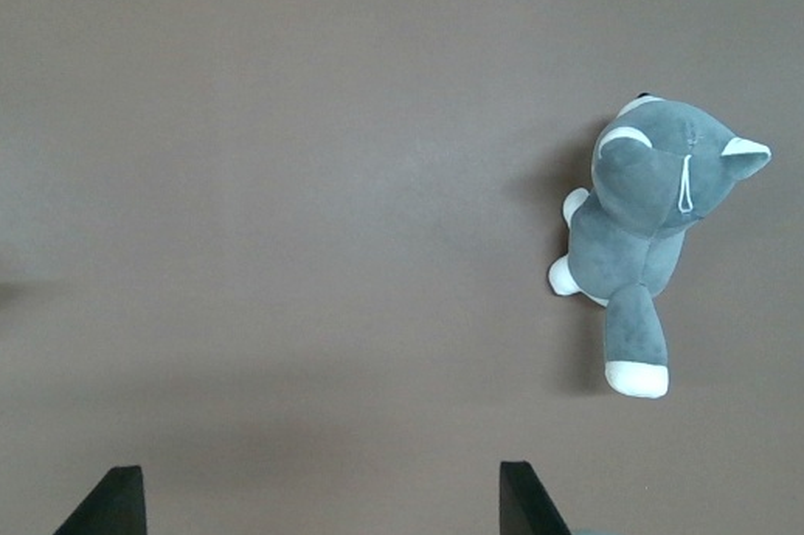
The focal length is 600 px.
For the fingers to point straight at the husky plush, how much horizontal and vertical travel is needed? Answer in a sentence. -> To line the gripper up with the husky plush, it should move 26.1 cm right and 3.9 cm up.
